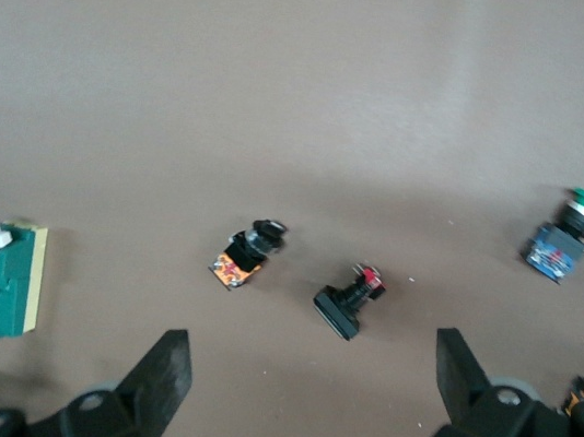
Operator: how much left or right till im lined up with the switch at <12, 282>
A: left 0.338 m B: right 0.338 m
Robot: A
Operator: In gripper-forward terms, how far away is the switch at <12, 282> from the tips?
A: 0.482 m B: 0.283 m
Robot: B
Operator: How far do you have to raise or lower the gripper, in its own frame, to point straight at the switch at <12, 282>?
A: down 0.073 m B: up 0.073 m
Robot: A
